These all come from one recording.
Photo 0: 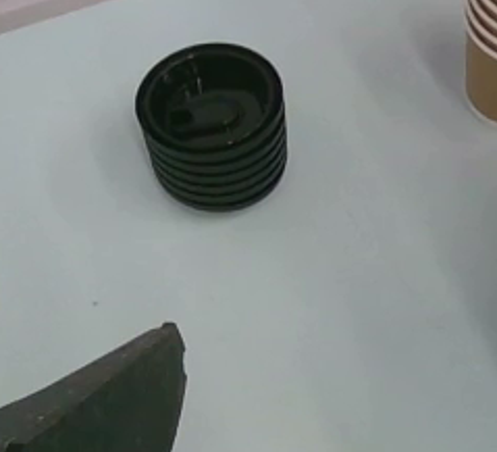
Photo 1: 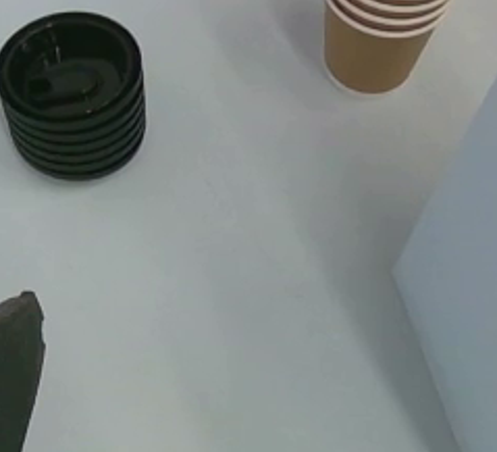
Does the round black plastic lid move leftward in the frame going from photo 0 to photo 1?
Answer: Yes
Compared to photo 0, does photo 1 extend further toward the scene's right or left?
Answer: Right
